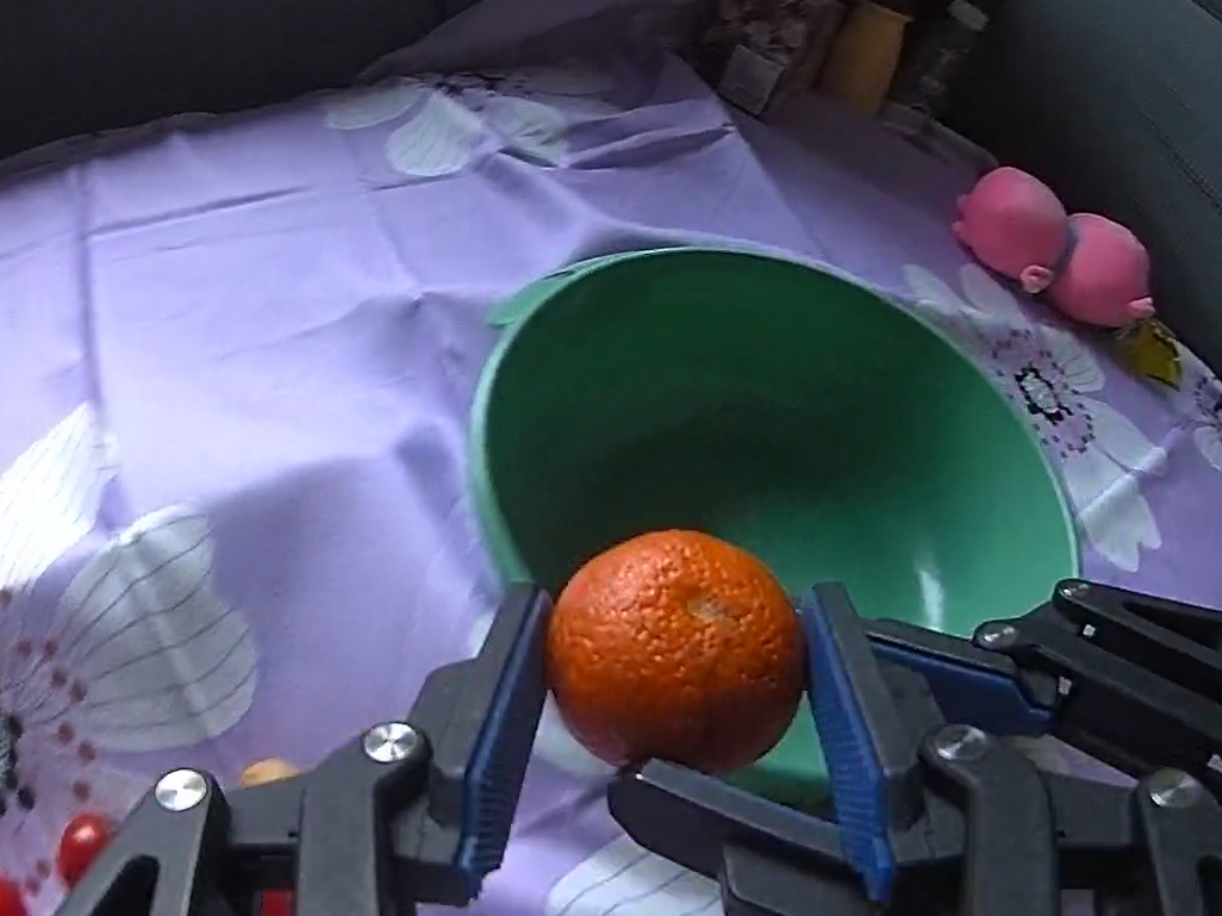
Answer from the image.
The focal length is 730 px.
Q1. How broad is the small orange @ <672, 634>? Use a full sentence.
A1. Edge to edge, the small orange @ <672, 634> spans 1.5 inches.

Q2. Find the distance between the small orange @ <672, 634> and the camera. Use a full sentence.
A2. The depth of the small orange @ <672, 634> is 3.8 inches.

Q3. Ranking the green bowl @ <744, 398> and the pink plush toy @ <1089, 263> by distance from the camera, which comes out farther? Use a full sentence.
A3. Out of the green bowl @ <744, 398> and the pink plush toy @ <1089, 263>, the one further from the camera is the pink plush toy.

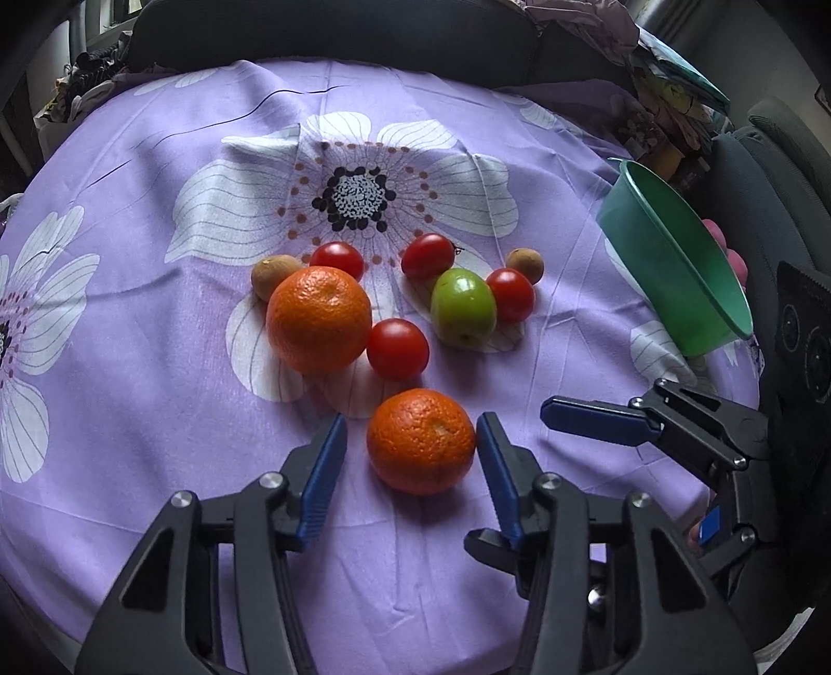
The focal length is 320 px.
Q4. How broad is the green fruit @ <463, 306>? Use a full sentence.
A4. Edge to edge, the green fruit @ <463, 306> spans 1.2 inches.

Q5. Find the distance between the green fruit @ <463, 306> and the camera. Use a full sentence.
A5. The depth of the green fruit @ <463, 306> is 5.8 inches.

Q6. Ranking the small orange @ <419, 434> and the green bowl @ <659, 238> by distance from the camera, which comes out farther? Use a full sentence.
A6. Out of the small orange @ <419, 434> and the green bowl @ <659, 238>, the one further from the camera is the green bowl.

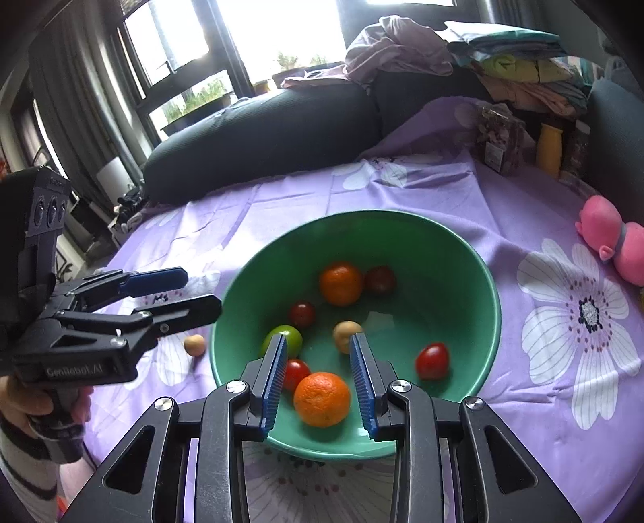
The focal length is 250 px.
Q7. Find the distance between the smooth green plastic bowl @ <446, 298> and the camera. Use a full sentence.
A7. The depth of the smooth green plastic bowl @ <446, 298> is 7.4 inches.

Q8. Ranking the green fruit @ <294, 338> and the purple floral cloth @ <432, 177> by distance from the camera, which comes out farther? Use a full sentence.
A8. Out of the green fruit @ <294, 338> and the purple floral cloth @ <432, 177>, the one further from the camera is the purple floral cloth.

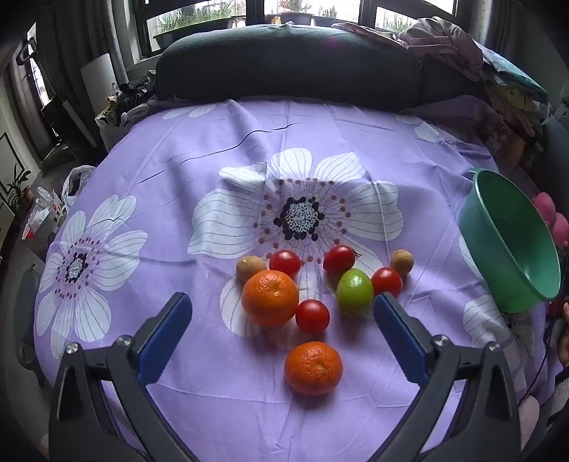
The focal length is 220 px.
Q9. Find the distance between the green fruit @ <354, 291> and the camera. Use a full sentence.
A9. The depth of the green fruit @ <354, 291> is 6.5 inches.

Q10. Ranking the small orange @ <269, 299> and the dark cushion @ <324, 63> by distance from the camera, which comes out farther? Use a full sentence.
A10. Out of the small orange @ <269, 299> and the dark cushion @ <324, 63>, the one further from the camera is the dark cushion.

